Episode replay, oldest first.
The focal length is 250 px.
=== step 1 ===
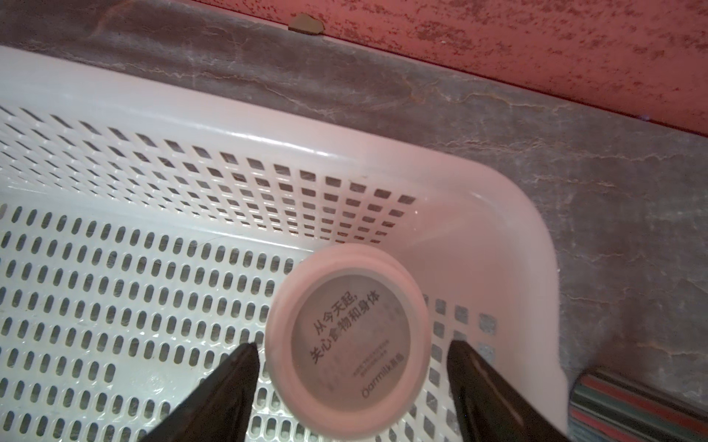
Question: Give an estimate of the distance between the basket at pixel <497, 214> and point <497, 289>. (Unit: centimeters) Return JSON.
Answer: {"answer_cm": 2.8}

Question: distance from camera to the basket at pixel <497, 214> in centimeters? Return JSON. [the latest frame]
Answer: {"answer_cm": 9.3}

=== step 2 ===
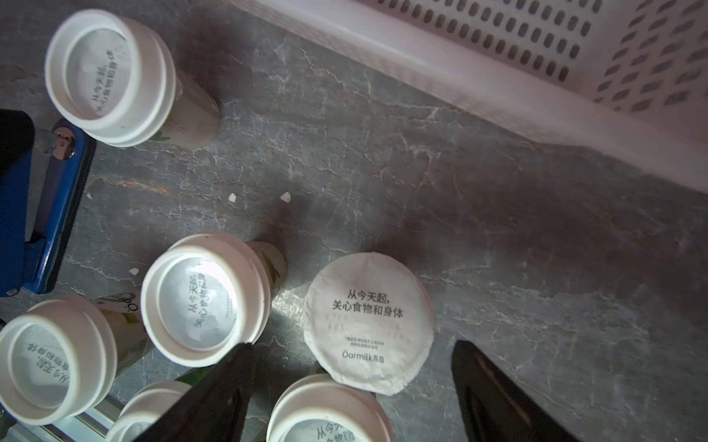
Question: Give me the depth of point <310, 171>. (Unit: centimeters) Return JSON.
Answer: {"answer_cm": 20.8}

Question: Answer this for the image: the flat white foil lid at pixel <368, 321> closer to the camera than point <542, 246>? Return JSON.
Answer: {"answer": true}

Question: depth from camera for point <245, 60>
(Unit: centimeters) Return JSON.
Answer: {"answer_cm": 21.3}

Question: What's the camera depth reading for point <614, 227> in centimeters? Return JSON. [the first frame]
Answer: {"answer_cm": 21.3}

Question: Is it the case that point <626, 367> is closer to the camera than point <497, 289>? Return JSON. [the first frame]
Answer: {"answer": false}

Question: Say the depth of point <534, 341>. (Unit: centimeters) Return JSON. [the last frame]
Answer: {"answer_cm": 18.9}

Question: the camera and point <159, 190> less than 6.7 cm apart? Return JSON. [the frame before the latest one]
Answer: {"answer": false}

